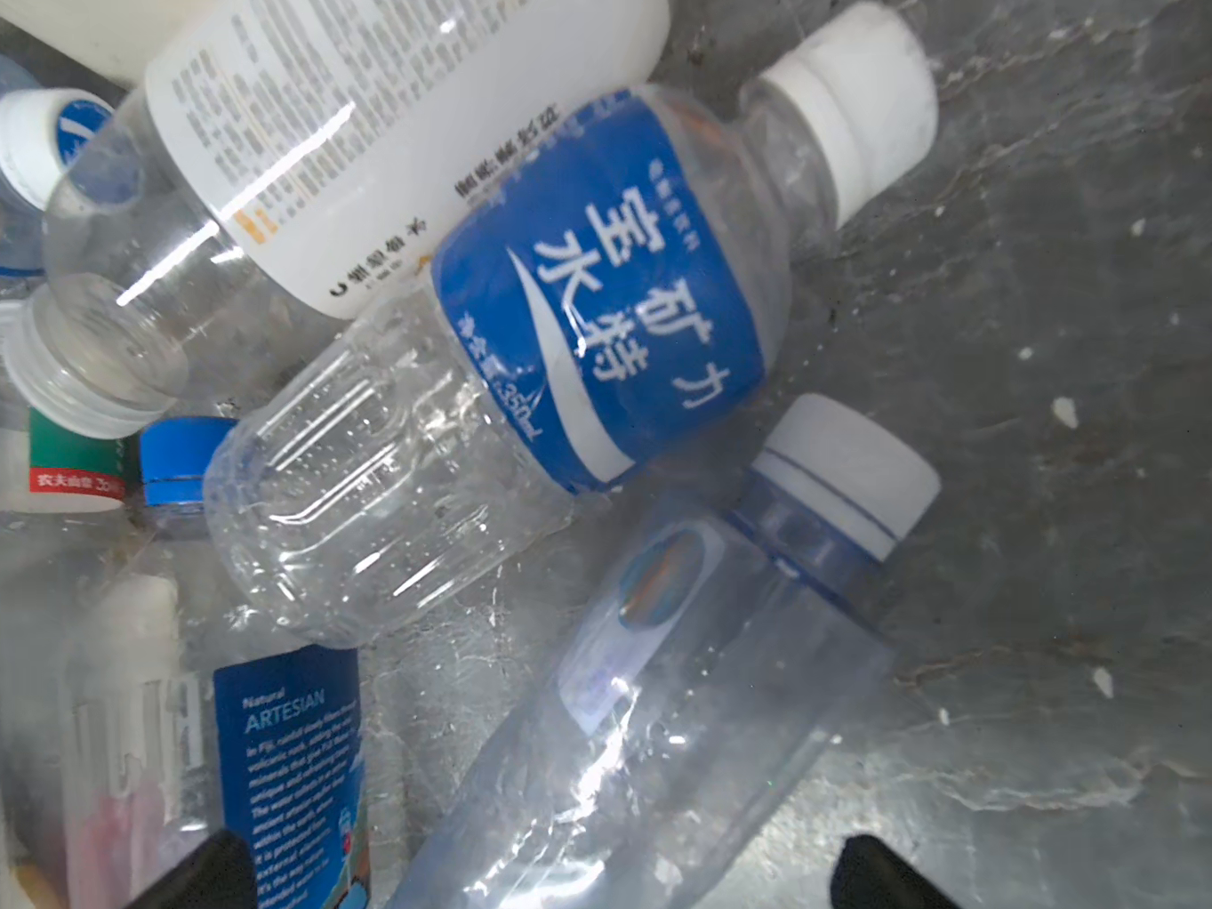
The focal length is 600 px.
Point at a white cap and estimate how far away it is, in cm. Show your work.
Position in the image: (854, 78)
Endpoints: (807, 38), (907, 171)
Apparent size = √((907 − 807)² + (171 − 38)²) = 166 px
True size ≈ 2.9 cm
Distance from the camera = focal length × true size ÷ apparent size = 600 × 2.9 ÷ 166 = 10.5 cm
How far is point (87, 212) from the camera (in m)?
0.145
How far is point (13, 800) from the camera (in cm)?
15.8
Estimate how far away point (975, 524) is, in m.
0.139
